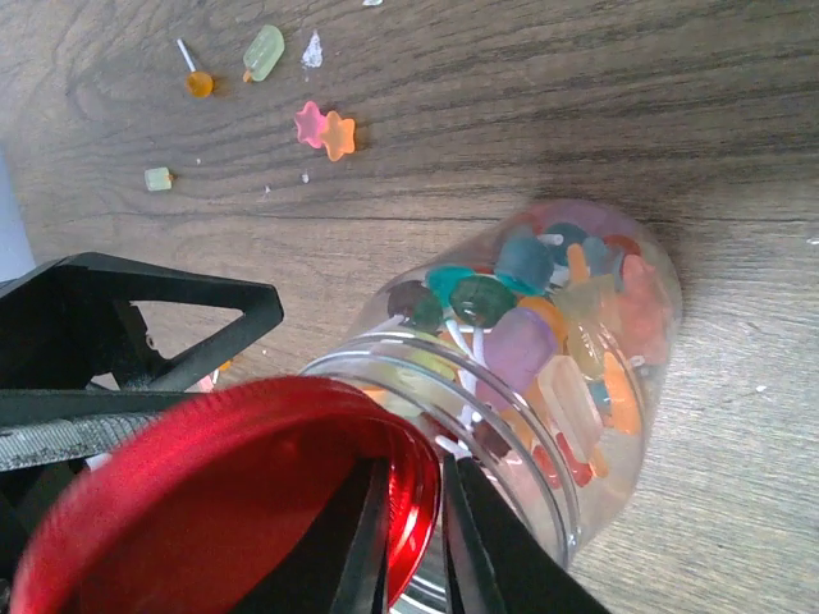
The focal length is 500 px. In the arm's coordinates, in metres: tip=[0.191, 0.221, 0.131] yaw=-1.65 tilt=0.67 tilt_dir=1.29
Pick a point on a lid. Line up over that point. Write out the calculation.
Lid: pixel (260, 476)
Spot straight below the gripper: (425, 478)
Offset right in the image ≈ -0.019 m
Offset up in the image ≈ 0.005 m
Image right, in the arm's axes = (cos(yaw), sin(yaw)) = (cos(-1.65), sin(-1.65)) = (-0.079, -0.997)
Image up, in the arm's axes = (-sin(yaw), cos(yaw)) = (0.997, -0.079)
Move = offset right × image right + offset up × image up = -0.019 × (-0.079, -0.997) + 0.005 × (0.997, -0.079) = (0.006, 0.019) m
New position = tip + move = (0.191, 0.221) + (0.006, 0.019) = (0.197, 0.240) m
Length of the move = √(0.006² + 0.019²) = 0.01992 m
Already lined up (within 0.02 m)? 0.01992 < 0.02, so yes
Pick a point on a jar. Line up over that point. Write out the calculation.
Jar: pixel (521, 346)
Spot straight below the gripper: (425, 478)
Offset right in the image ≈ 0.002 m
Offset up in the image ≈ 0.017 m
Image right, in the arm's axes = (cos(yaw), sin(yaw)) = (cos(-1.65), sin(-1.65)) = (-0.079, -0.997)
Image up, in the arm's axes = (-sin(yaw), cos(yaw)) = (0.997, -0.079)
Move = offset right × image right + offset up × image up = 0.002 × (-0.079, -0.997) + 0.017 × (0.997, -0.079) = (0.017, -0.003) m
New position = tip + move = (0.191, 0.221) + (0.017, -0.003) = (0.208, 0.218) m
Length of the move = √(0.017² + (-0.003)²) = 0.017 m
Already lined up (within 0.02 m)? 0.017 < 0.02, so yes
